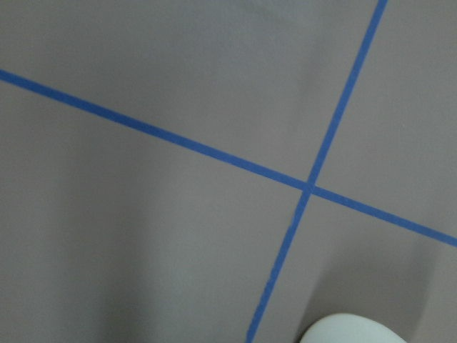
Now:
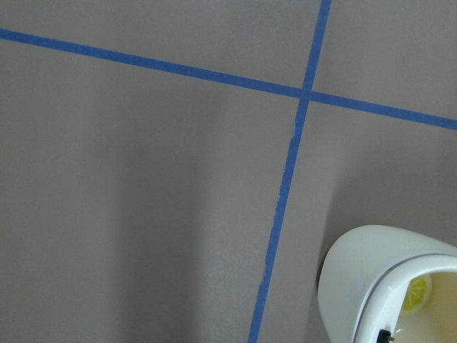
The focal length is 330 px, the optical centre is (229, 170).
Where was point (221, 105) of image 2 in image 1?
[229, 185]
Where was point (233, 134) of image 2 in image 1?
[236, 214]
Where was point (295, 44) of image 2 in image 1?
[307, 140]
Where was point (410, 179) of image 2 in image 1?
[385, 276]
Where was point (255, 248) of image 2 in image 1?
[239, 323]
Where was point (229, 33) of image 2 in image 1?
[248, 119]
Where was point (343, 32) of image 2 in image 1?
[350, 137]
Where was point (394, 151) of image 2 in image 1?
[375, 249]
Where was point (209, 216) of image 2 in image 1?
[200, 288]
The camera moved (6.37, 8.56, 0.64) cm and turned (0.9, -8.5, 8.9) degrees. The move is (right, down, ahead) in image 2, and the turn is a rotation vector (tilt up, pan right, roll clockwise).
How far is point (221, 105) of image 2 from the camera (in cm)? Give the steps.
Match in image 1: (229, 185)
Lens distortion: small
Without the rotation = (229, 185) rotated by (-0.9, 8.5, -8.9) degrees = (281, 186)
Disparity in y = 186 - 105 = 81 px
Pixels from centre = 186 - 170 = 16 px
Depth = (focal length × move down - pixels from centre × move ahead) / disparity = (330 × 8.56 - 16 × 0.64) / 81 = (2824.8 - 10.24) / 81 = 2814.56 / 81 = 34.7 cm
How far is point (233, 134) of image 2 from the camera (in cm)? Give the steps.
Match in image 1: (236, 214)
Lens distortion: small
Without the rotation = (236, 214) rotated by (-0.9, 8.5, -8.9) degrees = (293, 215)
Disparity in y = 215 - 134 = 81 px
Pixels from centre = 215 - 170 = 45 px
Depth = (focal length × move down - pixels from centre × move ahead) / disparity = (330 × 8.56 - 45 × 0.64) / 81 = (2824.8 - 28.8) / 81 = 2796 / 81 = 34.5 cm
